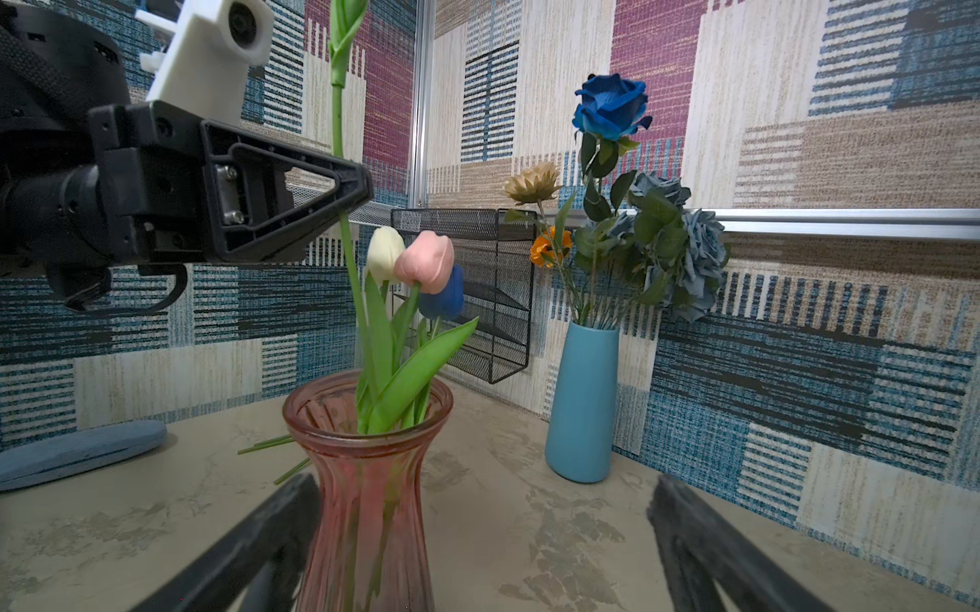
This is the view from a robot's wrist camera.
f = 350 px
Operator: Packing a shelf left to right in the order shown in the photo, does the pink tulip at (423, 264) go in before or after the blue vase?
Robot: before
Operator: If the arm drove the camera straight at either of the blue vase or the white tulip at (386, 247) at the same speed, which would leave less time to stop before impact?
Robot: the white tulip
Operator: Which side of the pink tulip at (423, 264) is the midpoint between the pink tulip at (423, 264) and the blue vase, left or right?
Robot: right
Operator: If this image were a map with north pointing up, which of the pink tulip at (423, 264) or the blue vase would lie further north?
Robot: the pink tulip
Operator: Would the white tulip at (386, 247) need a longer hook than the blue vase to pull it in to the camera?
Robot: no
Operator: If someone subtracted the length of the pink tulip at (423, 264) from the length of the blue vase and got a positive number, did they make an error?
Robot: no
